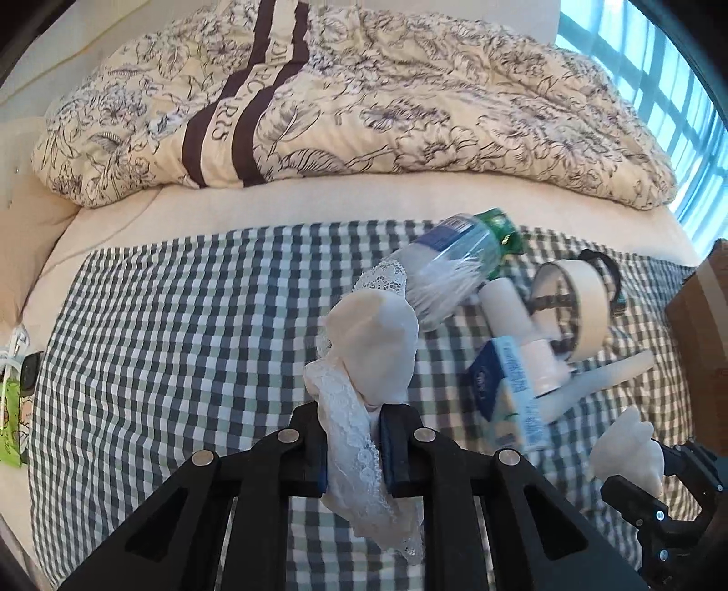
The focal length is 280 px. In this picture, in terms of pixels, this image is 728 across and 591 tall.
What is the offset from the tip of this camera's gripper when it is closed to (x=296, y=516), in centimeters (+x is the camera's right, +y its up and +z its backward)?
(-3.5, -9.5, -1.1)

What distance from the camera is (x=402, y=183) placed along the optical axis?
12.48 inches

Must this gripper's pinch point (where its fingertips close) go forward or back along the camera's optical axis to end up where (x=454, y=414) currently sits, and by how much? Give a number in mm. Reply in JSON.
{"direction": "forward", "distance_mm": 45}

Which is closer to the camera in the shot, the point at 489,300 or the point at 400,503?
the point at 400,503

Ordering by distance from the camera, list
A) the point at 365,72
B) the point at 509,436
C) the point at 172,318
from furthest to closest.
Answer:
the point at 365,72, the point at 172,318, the point at 509,436

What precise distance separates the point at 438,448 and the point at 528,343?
0.428 feet

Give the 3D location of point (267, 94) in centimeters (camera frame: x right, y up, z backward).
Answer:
(-13.7, 34.9, -33.5)

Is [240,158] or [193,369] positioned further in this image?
[240,158]

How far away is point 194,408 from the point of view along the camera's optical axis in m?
0.180

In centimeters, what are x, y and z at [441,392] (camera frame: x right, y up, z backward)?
(6.2, -5.6, -18.4)

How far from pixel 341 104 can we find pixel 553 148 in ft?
0.995

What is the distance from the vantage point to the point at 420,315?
0.599 feet

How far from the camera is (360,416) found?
0.088 metres

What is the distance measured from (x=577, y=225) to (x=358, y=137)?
1.013 feet

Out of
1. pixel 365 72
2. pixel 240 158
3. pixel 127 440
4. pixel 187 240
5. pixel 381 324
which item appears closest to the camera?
pixel 381 324

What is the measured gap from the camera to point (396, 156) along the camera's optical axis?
0.995 feet

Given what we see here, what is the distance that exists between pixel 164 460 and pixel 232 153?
36.3 centimetres

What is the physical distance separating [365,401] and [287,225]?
0.736ft

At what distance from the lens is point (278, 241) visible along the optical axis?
260 millimetres

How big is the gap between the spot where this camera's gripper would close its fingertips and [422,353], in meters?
0.087

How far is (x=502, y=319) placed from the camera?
7.38 inches

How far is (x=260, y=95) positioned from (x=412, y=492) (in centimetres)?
51.3

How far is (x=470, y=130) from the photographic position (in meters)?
0.274

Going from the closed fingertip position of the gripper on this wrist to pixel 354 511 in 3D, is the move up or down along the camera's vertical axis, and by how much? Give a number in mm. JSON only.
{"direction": "down", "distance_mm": 33}

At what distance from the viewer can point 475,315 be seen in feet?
0.705

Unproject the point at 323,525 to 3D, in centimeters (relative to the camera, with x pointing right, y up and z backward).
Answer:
(-1.8, -13.2, -13.7)

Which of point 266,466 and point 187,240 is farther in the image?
point 187,240
